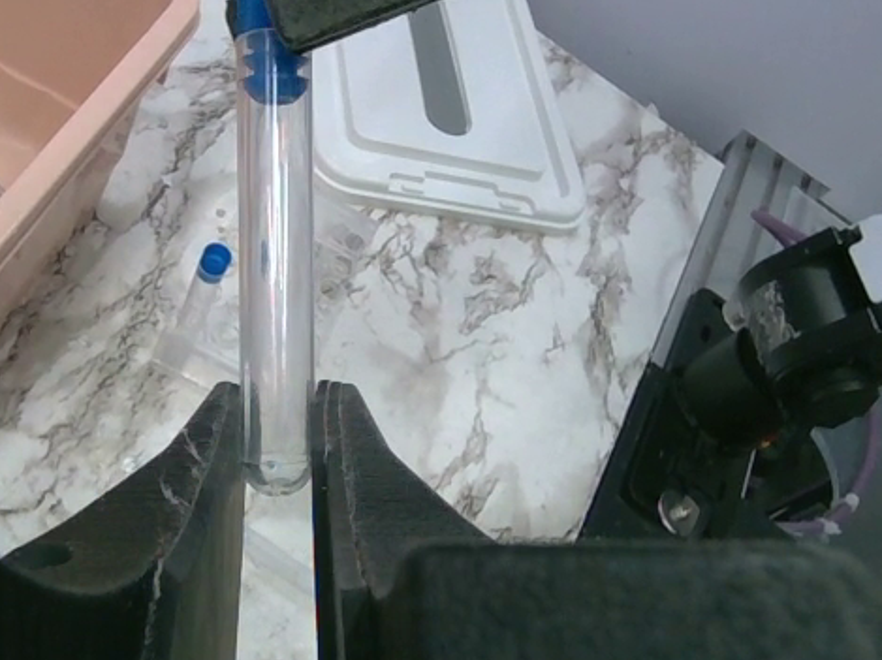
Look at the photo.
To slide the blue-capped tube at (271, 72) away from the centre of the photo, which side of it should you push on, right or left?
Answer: right
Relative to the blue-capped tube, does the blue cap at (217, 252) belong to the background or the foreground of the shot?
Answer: the background
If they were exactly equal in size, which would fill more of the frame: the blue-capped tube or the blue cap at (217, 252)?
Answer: the blue-capped tube
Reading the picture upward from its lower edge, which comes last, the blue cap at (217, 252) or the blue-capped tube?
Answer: the blue-capped tube
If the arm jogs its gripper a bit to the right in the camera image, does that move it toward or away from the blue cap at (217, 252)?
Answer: away from
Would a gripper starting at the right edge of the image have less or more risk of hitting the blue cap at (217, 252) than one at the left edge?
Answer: less
